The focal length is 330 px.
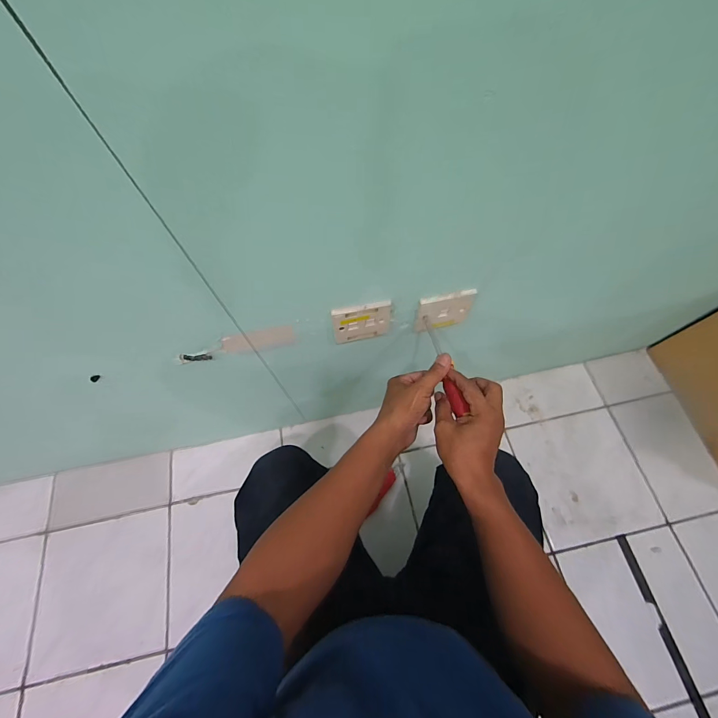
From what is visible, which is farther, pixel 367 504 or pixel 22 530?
pixel 22 530

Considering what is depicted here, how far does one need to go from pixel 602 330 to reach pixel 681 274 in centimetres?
21.8

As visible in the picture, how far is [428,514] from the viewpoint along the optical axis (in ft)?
1.918

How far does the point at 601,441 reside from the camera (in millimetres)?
911

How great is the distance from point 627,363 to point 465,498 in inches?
35.84

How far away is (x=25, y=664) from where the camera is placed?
73.4 centimetres

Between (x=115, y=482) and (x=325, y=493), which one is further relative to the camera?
(x=115, y=482)

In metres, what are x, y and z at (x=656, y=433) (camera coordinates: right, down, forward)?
(0.825, 0.208, 0.915)

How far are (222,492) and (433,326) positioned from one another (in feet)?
2.363

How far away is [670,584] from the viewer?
0.768 m

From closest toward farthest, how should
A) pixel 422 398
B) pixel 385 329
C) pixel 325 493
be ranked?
pixel 325 493 → pixel 422 398 → pixel 385 329

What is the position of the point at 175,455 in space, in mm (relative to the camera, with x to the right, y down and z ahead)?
(-503, 265, 904)

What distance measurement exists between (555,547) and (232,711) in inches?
33.05

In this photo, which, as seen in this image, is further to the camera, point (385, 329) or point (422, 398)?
point (385, 329)

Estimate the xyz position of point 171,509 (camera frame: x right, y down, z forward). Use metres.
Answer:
(-0.483, 0.389, 0.852)

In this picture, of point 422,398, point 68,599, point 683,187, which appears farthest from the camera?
point 68,599

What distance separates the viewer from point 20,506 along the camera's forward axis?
2.812 feet

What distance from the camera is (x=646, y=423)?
3.017 feet

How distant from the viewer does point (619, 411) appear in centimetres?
93.5

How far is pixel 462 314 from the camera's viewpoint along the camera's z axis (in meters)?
0.522

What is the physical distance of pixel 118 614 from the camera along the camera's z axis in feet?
2.611

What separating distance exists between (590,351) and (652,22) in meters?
0.750

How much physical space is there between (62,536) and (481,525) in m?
1.056
